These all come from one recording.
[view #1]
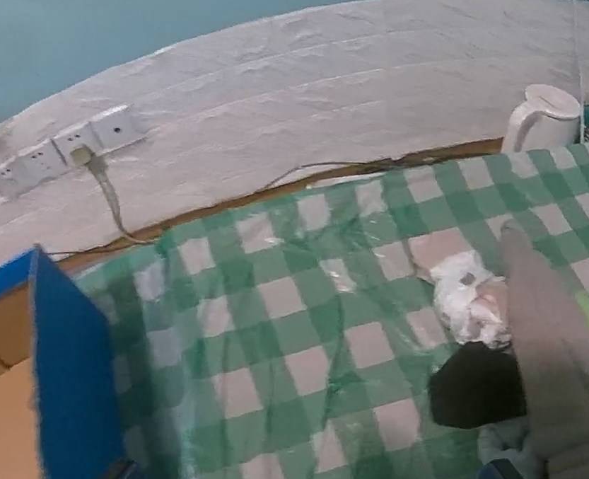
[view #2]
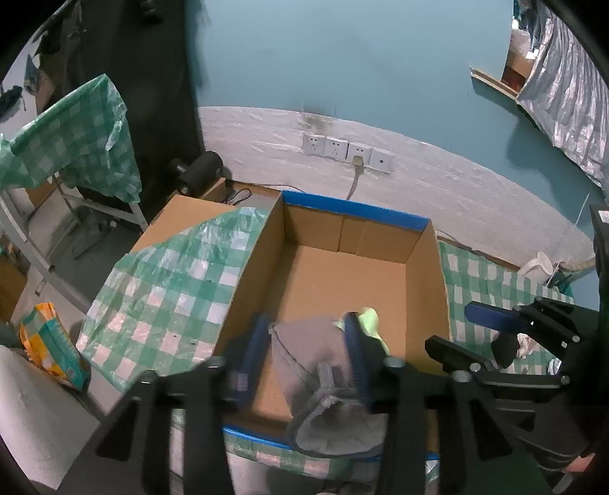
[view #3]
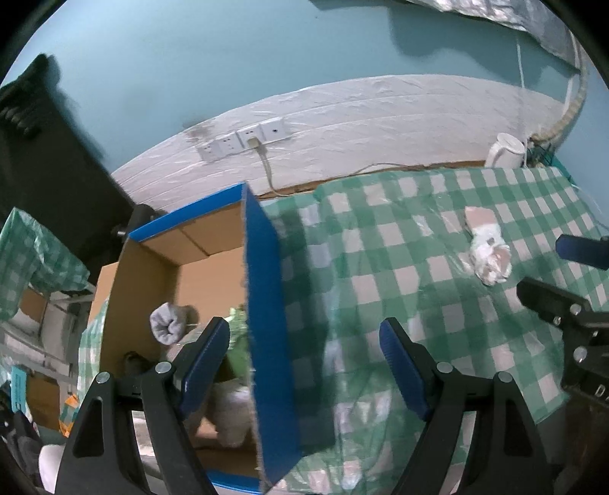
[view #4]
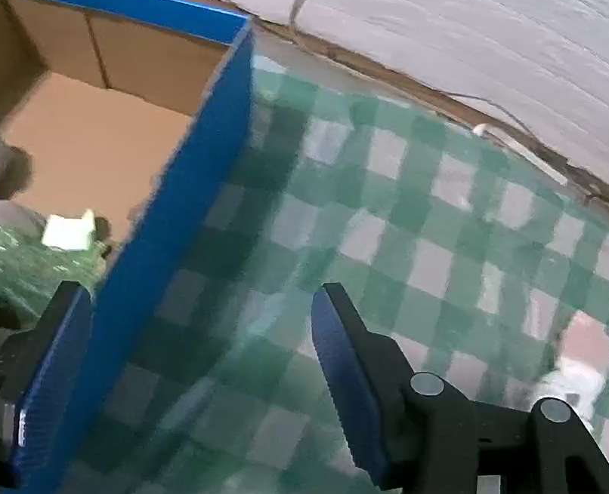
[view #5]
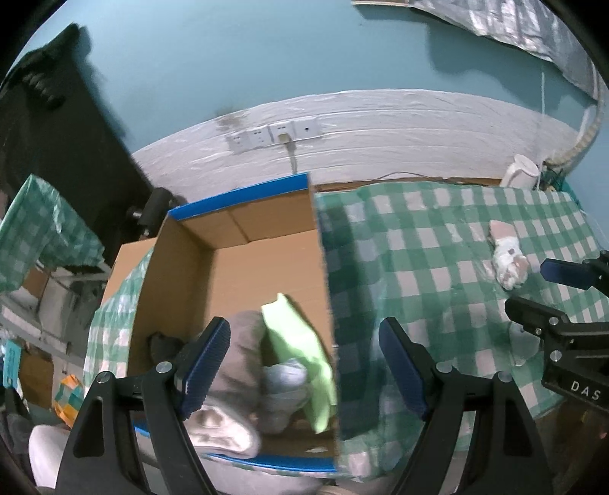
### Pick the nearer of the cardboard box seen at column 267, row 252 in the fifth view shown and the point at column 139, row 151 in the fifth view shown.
the cardboard box seen at column 267, row 252 in the fifth view shown

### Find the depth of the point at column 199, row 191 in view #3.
about 0.909 m

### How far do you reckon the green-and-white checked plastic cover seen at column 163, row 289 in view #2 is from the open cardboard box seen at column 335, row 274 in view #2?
about 0.287 m

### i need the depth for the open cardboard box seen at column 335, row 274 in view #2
about 0.370 m

